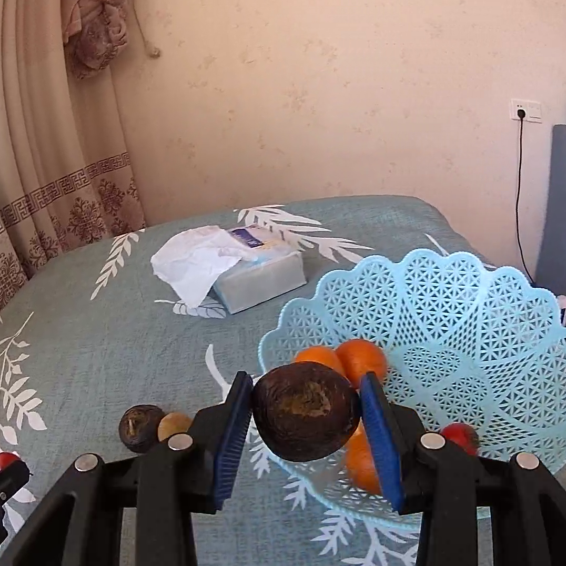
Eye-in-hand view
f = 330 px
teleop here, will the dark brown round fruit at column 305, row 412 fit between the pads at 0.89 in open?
no
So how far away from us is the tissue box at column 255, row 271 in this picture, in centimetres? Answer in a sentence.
The distance between the lens and the tissue box at column 255, row 271 is 31.9 cm.
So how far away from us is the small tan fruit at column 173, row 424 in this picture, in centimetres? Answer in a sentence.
From the lens, the small tan fruit at column 173, row 424 is about 20.2 cm away.
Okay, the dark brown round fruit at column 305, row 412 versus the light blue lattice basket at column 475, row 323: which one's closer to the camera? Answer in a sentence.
Of the light blue lattice basket at column 475, row 323 and the dark brown round fruit at column 305, row 412, the one nearer the lens is the dark brown round fruit.
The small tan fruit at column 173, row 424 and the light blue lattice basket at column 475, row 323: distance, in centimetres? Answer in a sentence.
The Euclidean distance from the small tan fruit at column 173, row 424 to the light blue lattice basket at column 475, row 323 measures 24.3 cm.
